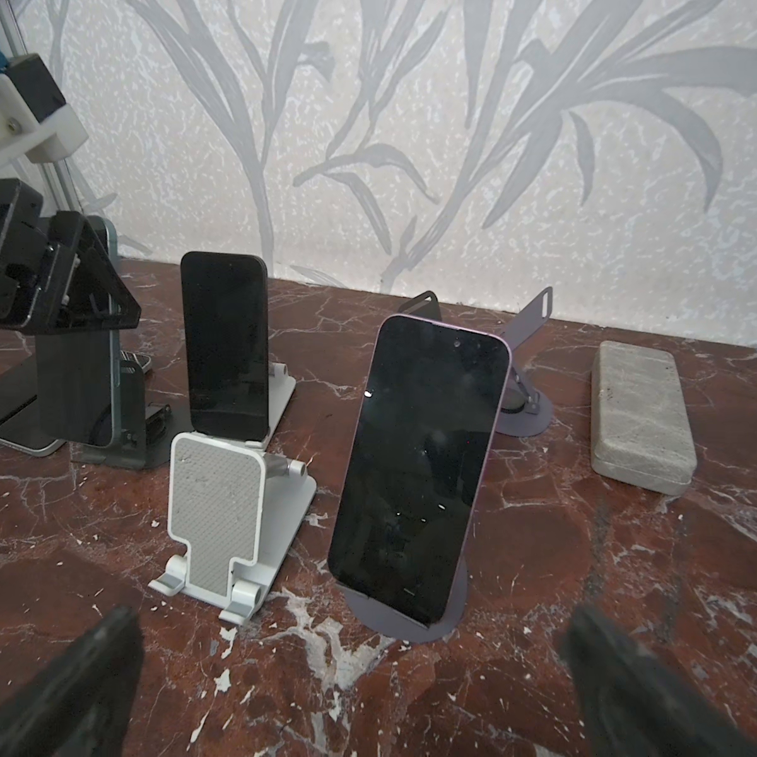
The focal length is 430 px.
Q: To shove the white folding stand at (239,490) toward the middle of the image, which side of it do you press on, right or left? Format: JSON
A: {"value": "left"}
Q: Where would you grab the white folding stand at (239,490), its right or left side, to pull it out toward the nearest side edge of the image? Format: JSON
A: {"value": "left"}
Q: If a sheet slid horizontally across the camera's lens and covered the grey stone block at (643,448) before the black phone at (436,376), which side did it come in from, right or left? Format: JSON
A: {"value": "right"}
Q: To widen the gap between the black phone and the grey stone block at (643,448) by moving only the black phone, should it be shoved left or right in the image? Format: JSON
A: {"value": "left"}
